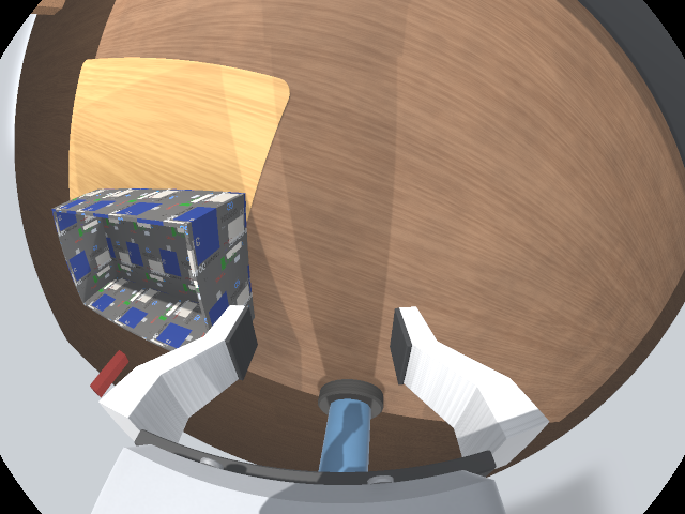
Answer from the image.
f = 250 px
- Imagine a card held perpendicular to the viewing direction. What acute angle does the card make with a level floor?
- Around 27 deg
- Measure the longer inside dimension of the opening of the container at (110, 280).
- Around 9.6 inches
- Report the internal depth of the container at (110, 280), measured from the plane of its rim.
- Around 3.0 inches
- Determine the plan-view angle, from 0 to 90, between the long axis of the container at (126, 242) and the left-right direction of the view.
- Around 6 deg
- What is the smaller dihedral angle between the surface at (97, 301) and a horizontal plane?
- Around 90 deg
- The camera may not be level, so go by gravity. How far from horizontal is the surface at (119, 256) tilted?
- Around 0 deg
